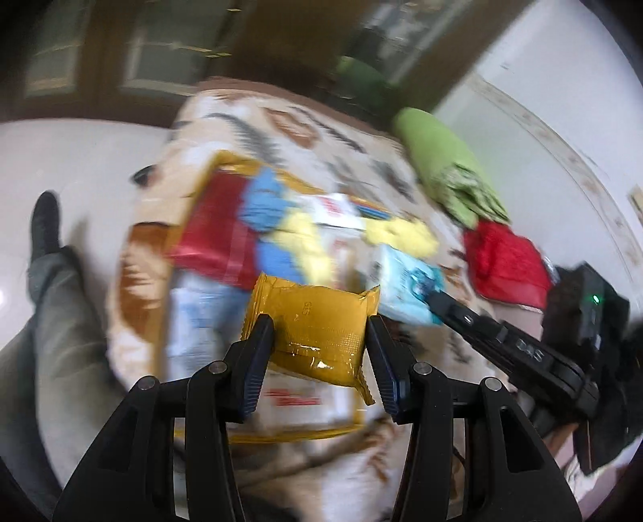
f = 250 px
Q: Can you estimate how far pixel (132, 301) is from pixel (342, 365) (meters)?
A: around 0.202 m
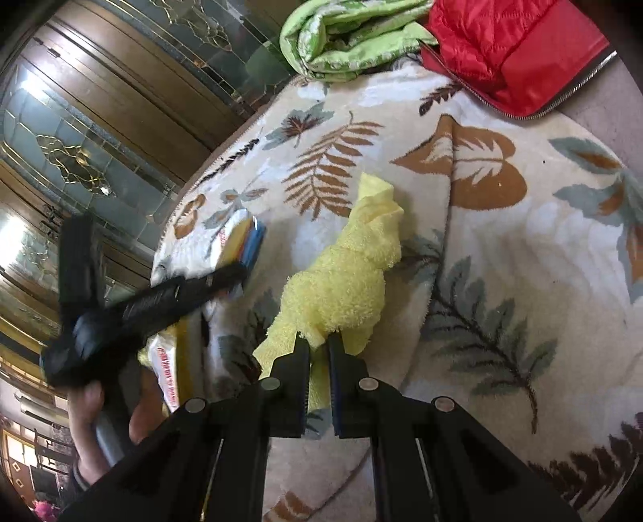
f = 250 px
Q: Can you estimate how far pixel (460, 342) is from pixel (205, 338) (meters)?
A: around 0.265 m
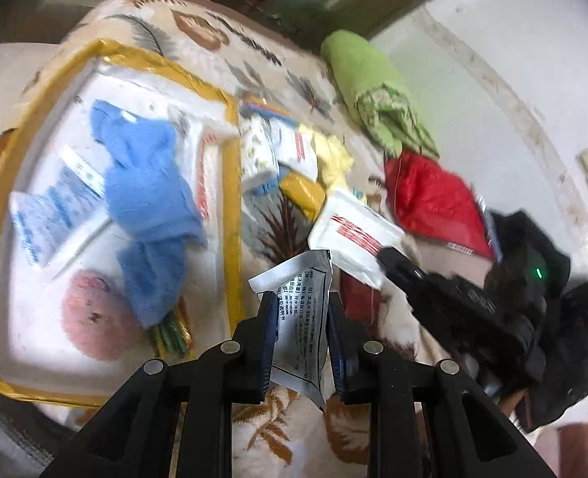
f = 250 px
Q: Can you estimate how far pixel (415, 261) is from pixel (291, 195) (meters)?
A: around 0.358 m
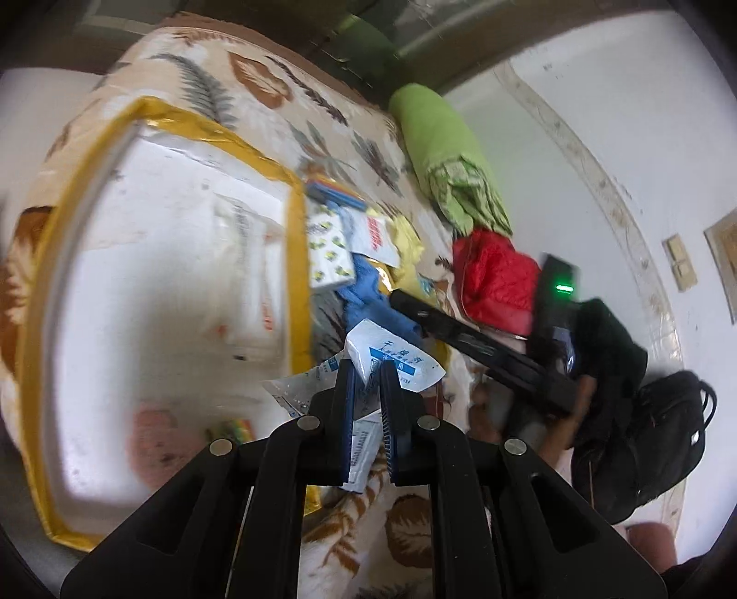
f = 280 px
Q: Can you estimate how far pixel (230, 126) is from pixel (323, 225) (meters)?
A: around 0.167 m
